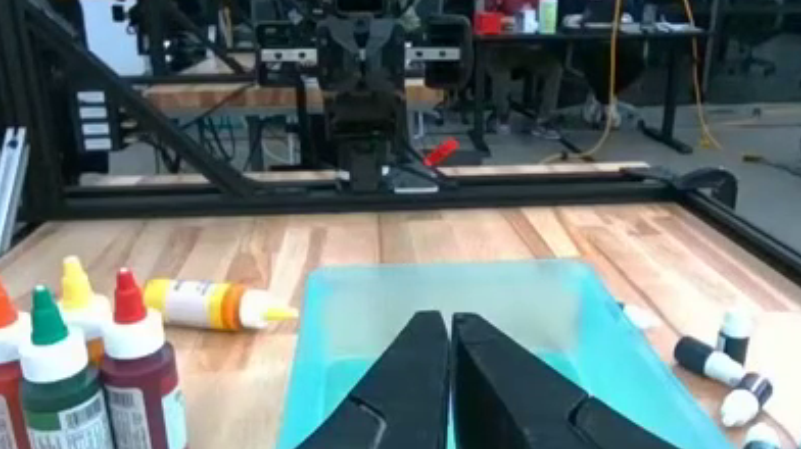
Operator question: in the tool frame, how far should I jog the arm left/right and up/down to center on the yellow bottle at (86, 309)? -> Left: 162 mm, down: 93 mm
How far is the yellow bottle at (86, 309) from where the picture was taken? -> About 325 mm
